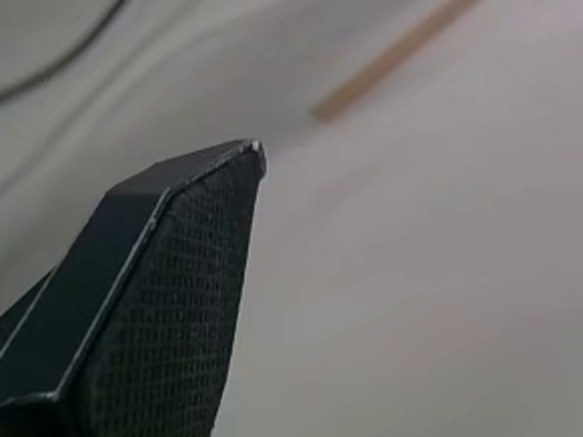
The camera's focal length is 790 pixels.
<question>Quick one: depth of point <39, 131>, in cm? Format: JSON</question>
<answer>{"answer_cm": 39.3}</answer>
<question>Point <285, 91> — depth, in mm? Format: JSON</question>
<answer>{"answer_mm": 384}</answer>
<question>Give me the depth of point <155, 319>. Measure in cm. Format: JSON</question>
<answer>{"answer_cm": 7.2}</answer>
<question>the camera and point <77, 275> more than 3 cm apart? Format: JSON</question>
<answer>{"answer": true}</answer>
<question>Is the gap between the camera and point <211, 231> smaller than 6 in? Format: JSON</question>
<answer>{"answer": true}</answer>
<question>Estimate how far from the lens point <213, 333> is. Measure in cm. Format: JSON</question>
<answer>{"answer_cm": 8.6}</answer>
